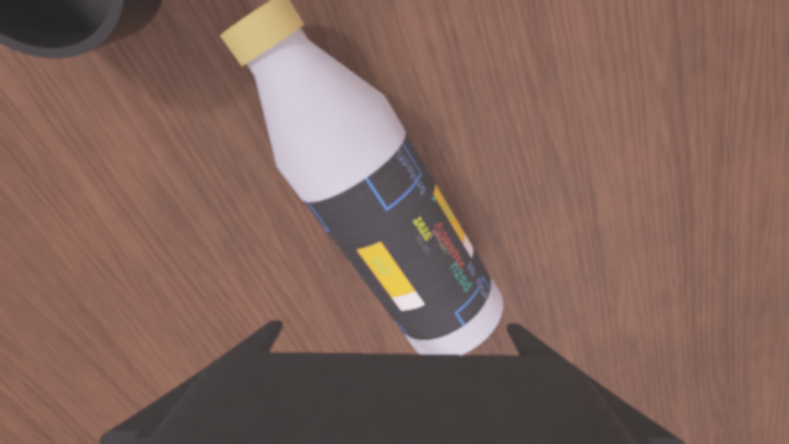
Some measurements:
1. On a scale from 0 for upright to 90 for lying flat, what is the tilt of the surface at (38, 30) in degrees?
2
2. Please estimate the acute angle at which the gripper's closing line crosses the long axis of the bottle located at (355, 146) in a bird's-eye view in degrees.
59
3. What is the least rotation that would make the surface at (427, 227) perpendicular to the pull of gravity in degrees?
38
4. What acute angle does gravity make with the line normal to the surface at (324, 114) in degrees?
29
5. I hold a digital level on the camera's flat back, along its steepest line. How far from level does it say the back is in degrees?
29
